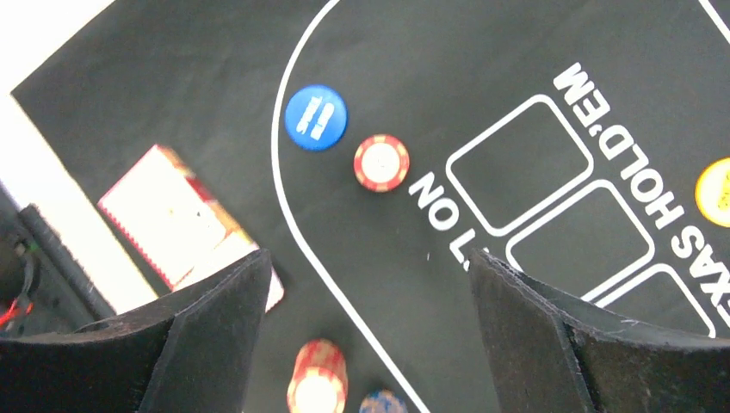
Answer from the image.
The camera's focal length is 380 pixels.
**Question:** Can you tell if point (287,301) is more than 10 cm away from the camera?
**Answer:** yes

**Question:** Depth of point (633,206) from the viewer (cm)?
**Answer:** approx. 27.8 cm

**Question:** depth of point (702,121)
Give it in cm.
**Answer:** approx. 27.1 cm

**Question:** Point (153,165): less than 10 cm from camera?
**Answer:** no

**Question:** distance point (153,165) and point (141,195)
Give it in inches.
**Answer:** approx. 1.0 in

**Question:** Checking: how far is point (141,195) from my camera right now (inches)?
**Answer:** approx. 11.3 in

